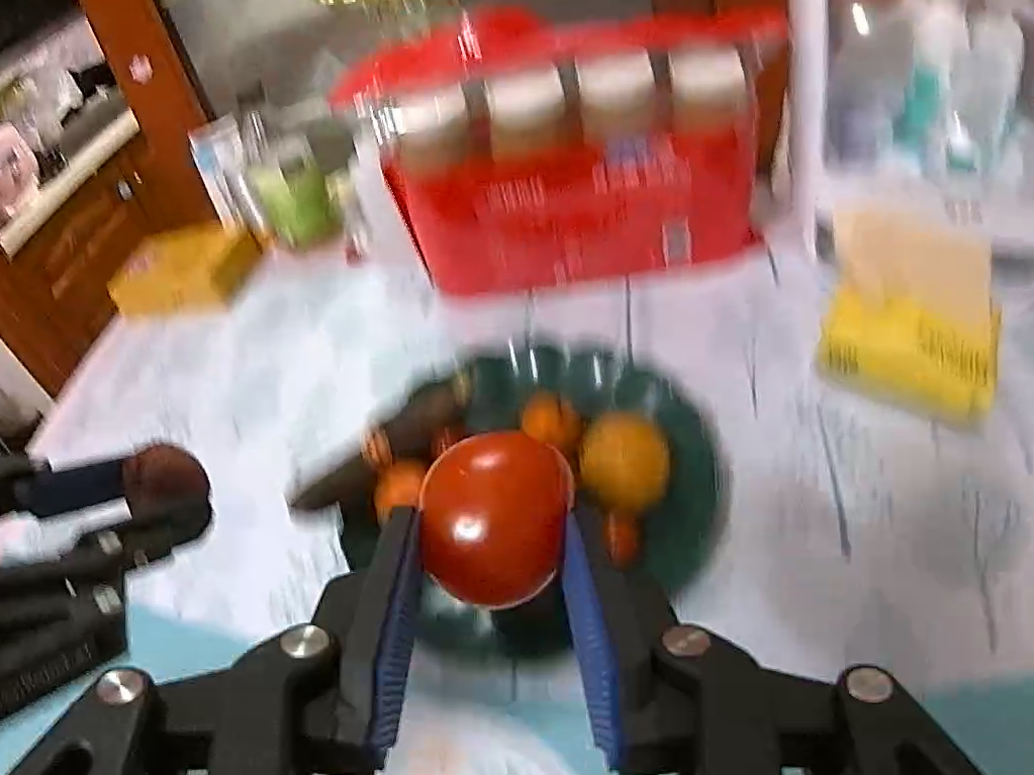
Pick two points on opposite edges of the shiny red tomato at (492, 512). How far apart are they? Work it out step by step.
Physical size: about 3.6 cm
Endpoints: (474, 605), (509, 432)
Apparent size = sqrt((509 - 474)^2 + (605 - 432)^2) = 177 px
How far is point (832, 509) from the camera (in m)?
0.336
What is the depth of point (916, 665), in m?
0.254
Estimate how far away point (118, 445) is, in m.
0.526
